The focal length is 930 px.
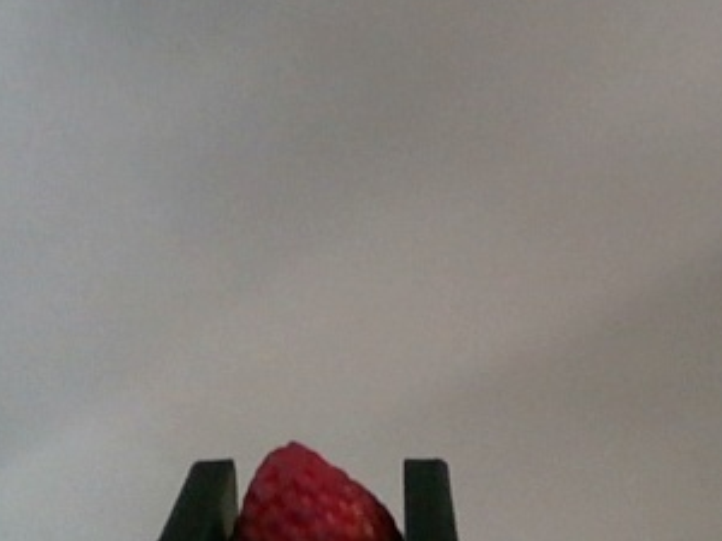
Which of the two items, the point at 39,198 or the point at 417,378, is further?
the point at 417,378

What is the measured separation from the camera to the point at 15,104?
1.378 ft

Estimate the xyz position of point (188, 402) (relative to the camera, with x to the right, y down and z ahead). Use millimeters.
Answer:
(-102, 77, 566)

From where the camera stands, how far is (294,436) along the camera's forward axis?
1.906 ft

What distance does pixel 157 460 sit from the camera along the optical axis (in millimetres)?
611

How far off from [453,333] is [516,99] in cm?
15.3

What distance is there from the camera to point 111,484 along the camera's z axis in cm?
63.3

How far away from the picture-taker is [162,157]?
43.6 cm

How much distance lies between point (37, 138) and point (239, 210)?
100 millimetres

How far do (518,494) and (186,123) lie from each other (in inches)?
13.12

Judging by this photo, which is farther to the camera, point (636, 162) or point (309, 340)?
point (309, 340)

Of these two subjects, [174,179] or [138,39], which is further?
[174,179]

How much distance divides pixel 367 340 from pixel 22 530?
0.33 meters

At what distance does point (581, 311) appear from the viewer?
0.49 meters

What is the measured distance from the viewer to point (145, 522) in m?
0.66

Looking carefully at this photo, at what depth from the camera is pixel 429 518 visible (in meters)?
0.14

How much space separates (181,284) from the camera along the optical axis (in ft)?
1.62

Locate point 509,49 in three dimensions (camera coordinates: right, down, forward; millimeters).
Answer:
(62, -93, 381)

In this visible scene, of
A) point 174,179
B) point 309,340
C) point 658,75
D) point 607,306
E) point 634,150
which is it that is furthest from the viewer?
point 309,340

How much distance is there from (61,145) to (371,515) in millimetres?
333

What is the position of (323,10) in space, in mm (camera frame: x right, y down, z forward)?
(-15, -107, 374)

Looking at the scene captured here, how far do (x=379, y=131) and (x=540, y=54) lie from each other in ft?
0.26

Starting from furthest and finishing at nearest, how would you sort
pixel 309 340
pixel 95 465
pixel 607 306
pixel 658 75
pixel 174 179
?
pixel 95 465 → pixel 309 340 → pixel 607 306 → pixel 174 179 → pixel 658 75
